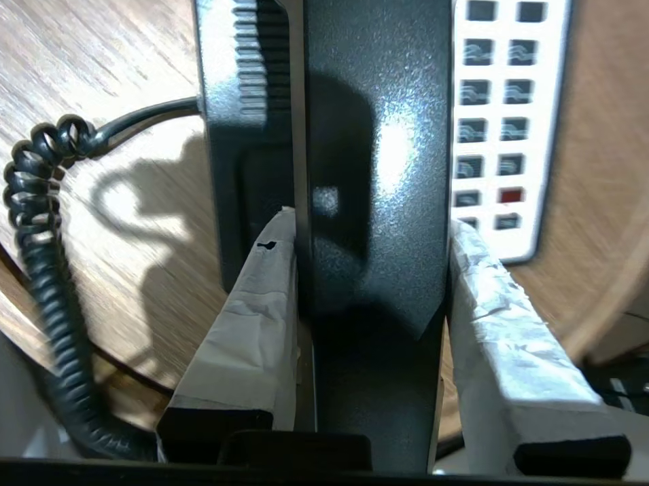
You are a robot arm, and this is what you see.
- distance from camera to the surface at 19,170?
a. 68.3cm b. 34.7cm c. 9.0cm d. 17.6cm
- d
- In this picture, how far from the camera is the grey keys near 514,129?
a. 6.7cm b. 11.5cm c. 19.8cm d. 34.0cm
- c
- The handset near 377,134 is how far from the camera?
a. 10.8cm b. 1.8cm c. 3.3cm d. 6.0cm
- a
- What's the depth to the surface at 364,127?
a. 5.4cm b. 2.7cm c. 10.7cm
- c
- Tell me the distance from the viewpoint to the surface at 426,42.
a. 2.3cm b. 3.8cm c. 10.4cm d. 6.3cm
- c
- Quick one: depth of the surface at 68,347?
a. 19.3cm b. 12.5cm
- a
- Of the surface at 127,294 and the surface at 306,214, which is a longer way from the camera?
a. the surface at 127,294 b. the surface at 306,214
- a
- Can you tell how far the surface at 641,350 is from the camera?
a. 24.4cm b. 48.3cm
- b
